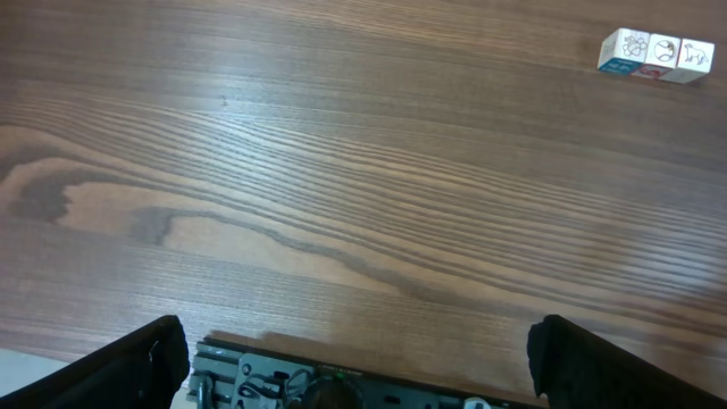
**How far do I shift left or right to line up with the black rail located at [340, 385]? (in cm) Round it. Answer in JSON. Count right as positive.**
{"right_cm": -2}

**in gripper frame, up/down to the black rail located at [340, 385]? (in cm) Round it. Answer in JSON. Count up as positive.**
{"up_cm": -23}

